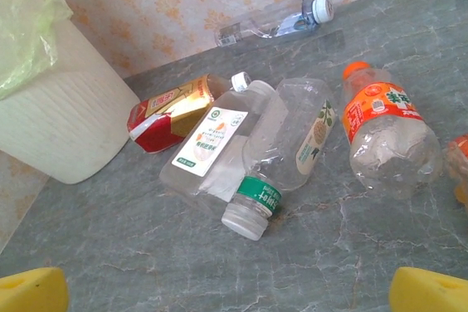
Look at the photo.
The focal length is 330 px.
Input: Would you mind estimating how wide the orange-capped bottle at (386, 130) is? Round it. Spell it out.
Output: six centimetres
Input: Please estimate how far the orange-capped bottle at (386, 130) lies from the white-labelled bottle at (207, 143). Round it. Spell it out.
Output: eighteen centimetres
Input: Which is closest to the camera between the green-banded bottle at (282, 151) and the orange-capped bottle at (386, 130)?
Output: the orange-capped bottle
Input: Now determine: the red-and-gold bottle at (170, 109) or the white-labelled bottle at (207, 143), which is farther from the camera?
Output: the red-and-gold bottle
